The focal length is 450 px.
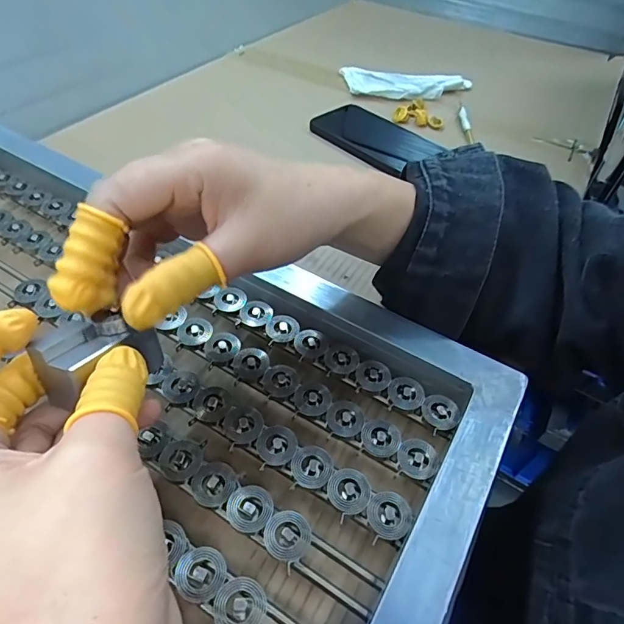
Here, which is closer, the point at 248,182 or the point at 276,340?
the point at 248,182

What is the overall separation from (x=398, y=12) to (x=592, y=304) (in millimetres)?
832

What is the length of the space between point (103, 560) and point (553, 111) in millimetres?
838

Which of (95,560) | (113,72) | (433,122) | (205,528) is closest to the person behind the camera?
(95,560)

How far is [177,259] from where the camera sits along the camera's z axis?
7.24 inches

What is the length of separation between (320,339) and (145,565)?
0.186 metres

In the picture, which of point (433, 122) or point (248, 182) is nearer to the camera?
point (248, 182)

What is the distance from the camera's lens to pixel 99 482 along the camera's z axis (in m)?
0.123

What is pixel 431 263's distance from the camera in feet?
0.855

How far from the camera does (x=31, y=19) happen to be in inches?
48.18

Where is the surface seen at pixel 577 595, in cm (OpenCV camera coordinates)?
(13.7, 14.7, 23.5)

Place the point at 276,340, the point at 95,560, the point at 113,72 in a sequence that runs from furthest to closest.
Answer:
the point at 113,72 > the point at 276,340 > the point at 95,560

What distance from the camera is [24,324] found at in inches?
6.61

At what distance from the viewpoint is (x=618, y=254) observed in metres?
0.252

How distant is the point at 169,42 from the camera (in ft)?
4.609

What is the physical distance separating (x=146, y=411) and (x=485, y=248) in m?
0.202

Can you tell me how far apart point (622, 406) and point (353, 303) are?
0.165 meters

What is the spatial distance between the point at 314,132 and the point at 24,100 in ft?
4.112

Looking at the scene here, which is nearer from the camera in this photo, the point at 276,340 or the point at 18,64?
the point at 276,340

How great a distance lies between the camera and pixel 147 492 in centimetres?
13.2

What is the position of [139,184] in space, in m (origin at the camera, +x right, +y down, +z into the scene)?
(-0.069, -0.051, 0.180)

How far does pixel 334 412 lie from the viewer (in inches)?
10.15

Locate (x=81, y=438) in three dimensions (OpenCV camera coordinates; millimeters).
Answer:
(-67, 37, 132)
